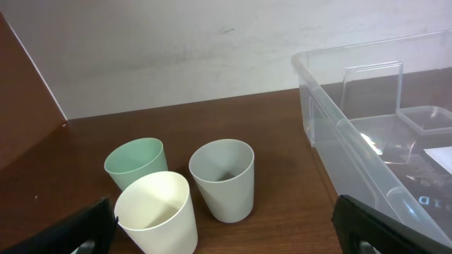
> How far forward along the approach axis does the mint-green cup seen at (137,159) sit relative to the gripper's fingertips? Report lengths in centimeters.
21.7 cm
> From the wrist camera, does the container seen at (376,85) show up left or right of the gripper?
right
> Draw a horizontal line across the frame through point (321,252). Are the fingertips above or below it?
above
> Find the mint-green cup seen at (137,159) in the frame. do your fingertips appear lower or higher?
lower
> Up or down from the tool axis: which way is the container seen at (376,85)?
down
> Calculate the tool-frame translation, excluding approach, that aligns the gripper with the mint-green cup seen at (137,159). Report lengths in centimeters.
13.4 cm to the left and 12.3 cm down
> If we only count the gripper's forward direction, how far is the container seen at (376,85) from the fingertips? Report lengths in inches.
12.5 in
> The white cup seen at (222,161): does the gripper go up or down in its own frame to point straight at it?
down
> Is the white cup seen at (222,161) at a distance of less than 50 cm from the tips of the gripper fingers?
yep
